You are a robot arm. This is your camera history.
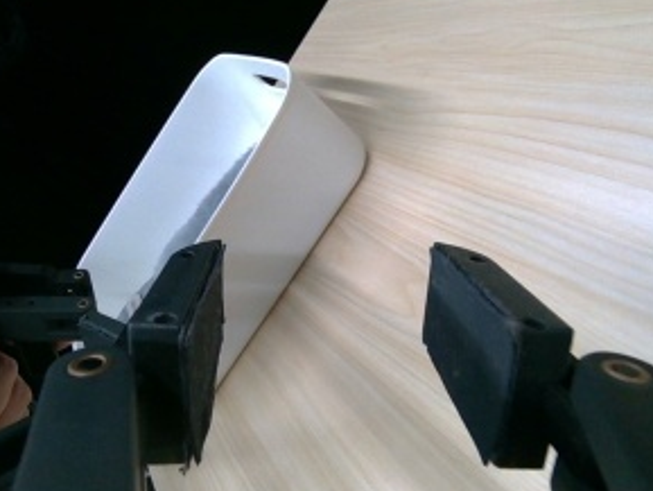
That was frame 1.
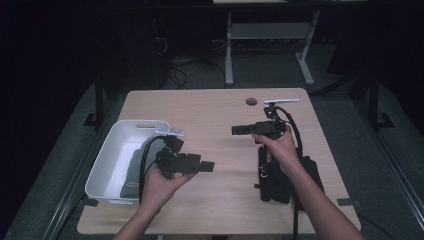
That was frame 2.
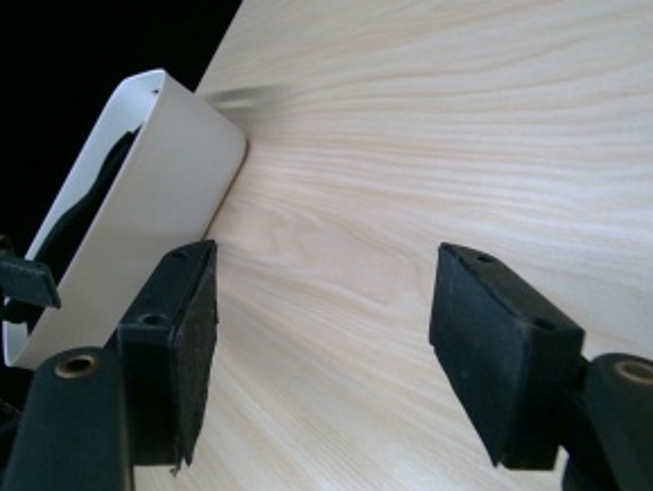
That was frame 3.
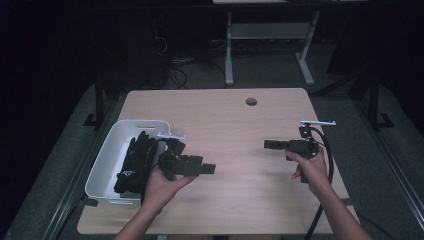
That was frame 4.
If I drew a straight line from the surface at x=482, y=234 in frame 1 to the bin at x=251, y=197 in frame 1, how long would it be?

14.4 centimeters

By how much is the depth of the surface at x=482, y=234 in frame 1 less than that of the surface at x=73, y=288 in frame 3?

6.8 centimeters

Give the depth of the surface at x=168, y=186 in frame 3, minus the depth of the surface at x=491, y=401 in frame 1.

30.7 centimeters

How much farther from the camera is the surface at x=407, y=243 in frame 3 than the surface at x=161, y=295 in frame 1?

17.7 centimeters

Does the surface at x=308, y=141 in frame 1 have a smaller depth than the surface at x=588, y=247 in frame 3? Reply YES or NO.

NO

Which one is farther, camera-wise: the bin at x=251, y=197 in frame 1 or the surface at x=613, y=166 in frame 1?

The bin at x=251, y=197 in frame 1

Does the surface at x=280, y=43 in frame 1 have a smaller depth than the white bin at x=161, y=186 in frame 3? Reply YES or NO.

NO

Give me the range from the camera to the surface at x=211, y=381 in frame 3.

33.2 centimeters

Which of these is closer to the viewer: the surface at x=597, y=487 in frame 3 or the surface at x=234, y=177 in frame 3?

The surface at x=597, y=487 in frame 3

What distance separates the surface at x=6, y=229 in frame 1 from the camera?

95.8 centimeters

